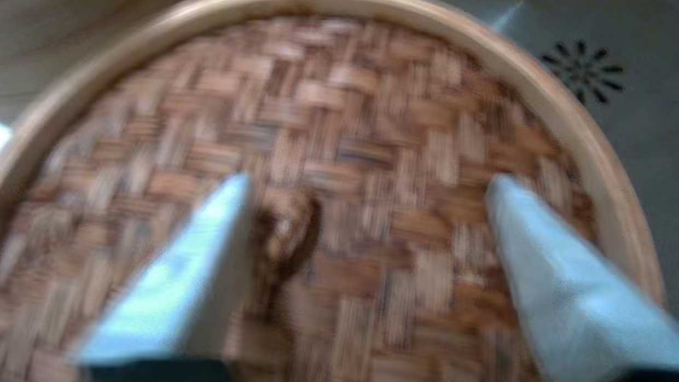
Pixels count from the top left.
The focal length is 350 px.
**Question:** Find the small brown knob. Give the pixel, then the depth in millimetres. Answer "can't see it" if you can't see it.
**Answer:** (286, 229), 127 mm

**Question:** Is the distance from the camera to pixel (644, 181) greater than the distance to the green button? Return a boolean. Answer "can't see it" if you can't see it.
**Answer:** can't see it

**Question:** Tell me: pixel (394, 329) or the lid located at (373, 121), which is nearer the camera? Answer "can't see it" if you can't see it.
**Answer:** Pixel (394, 329)

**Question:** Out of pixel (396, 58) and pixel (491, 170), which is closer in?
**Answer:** Pixel (491, 170)

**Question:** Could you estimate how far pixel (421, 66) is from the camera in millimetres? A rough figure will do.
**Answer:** About 169 mm

